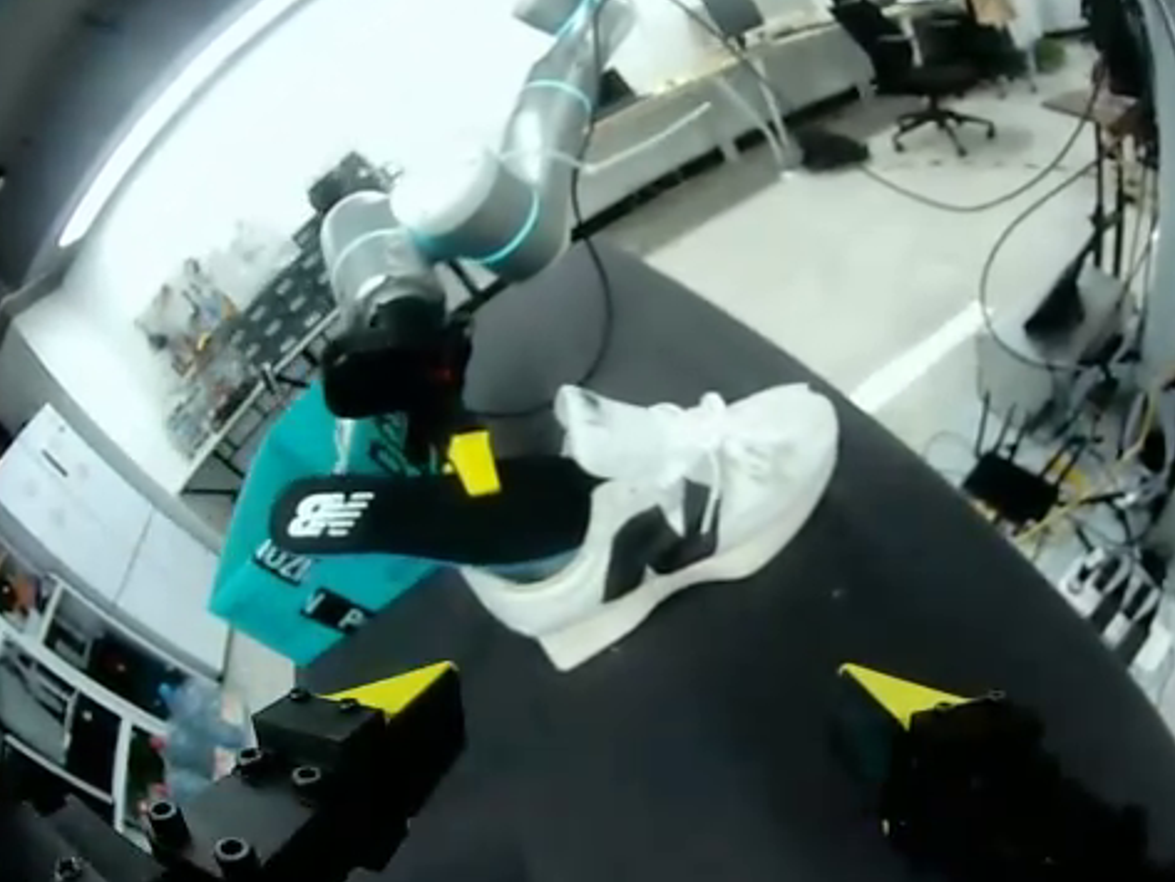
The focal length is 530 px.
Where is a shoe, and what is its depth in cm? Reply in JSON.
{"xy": [711, 485], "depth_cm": 34.2}
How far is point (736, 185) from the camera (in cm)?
280.0
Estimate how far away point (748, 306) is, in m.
1.96
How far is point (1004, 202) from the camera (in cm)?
167.2
